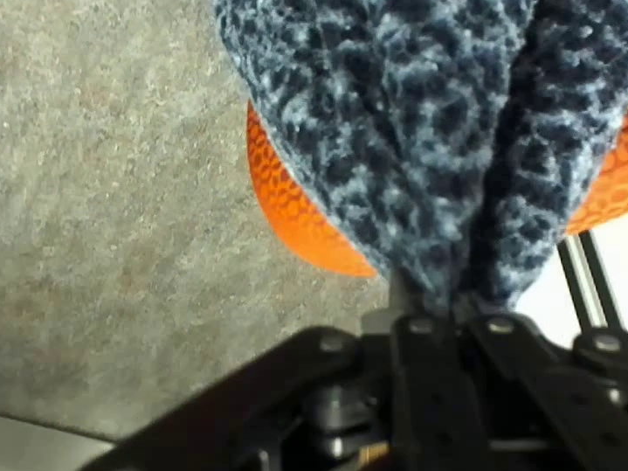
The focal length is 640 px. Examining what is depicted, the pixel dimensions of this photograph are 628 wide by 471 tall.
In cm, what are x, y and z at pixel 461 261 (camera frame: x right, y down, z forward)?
(3.4, 0.6, 15.1)

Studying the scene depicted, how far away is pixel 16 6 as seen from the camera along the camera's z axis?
1449 millimetres

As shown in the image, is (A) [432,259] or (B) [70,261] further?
(B) [70,261]

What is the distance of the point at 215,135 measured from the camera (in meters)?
1.719

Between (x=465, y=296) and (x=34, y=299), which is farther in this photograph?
(x=34, y=299)

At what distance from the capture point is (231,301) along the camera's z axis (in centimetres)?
229.9

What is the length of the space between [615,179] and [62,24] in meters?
1.378

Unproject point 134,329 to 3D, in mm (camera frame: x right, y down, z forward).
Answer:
(-694, 360, 2470)

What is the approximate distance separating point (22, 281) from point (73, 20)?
1.148 metres

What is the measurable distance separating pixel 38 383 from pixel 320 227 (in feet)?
8.742

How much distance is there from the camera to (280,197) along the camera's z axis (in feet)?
1.856

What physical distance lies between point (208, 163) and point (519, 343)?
5.657ft

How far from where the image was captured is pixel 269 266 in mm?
2140

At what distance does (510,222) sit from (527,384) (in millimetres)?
61

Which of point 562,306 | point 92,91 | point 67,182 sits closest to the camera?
point 562,306

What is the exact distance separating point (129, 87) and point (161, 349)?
127.8cm

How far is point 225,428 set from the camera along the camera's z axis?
97 millimetres

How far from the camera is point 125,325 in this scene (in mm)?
2453

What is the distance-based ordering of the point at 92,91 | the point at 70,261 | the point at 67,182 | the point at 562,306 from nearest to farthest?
1. the point at 562,306
2. the point at 92,91
3. the point at 67,182
4. the point at 70,261

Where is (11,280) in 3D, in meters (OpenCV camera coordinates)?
(-1.075, 0.158, 2.267)

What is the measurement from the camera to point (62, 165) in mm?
1832

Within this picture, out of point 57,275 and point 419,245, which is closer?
point 419,245

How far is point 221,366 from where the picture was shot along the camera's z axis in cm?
263.2
